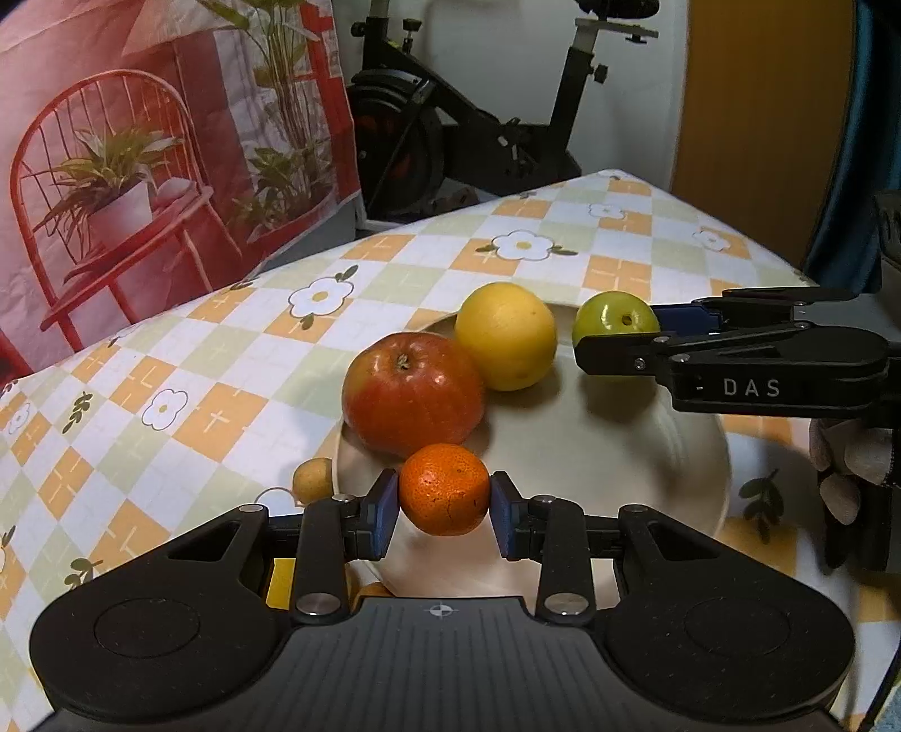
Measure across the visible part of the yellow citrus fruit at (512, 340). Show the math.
Physical size ~ 5.8 cm
Opposite edges: (478, 288), (539, 380)
Size in the image = sqrt((539 - 478)**2 + (380 - 288)**2) = 110 px
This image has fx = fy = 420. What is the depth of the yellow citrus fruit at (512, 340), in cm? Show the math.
Distance from the camera = focal length * physical size / size in the image = 420 * 5.8 / 110 = 22.1 cm
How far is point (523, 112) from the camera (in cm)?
112.4
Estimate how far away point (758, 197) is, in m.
0.551
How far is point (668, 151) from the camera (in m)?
1.015
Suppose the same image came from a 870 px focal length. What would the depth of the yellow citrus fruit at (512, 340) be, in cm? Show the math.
Distance from the camera = focal length * physical size / size in the image = 870 * 5.8 / 110 = 45.9 cm
